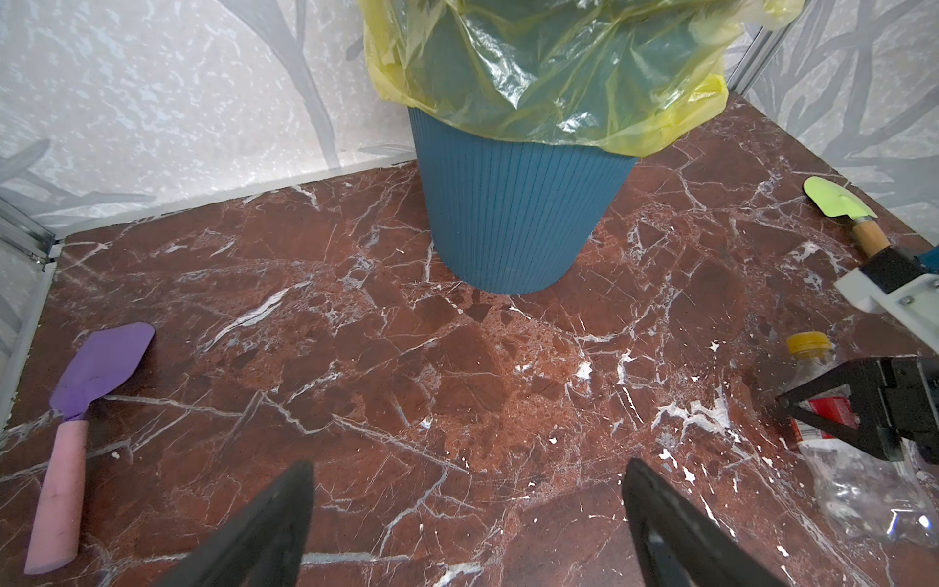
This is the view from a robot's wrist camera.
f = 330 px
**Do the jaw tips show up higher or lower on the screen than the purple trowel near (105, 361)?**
Lower

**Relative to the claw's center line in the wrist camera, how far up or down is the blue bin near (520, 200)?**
Up: 3.1 centimetres

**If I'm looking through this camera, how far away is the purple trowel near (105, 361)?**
32.3 centimetres

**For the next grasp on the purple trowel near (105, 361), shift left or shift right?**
Left

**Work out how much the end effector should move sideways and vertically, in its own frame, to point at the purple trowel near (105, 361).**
Left: 35.3 centimetres / down: 11.4 centimetres

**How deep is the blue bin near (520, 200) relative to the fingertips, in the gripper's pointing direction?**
20.0 centimetres

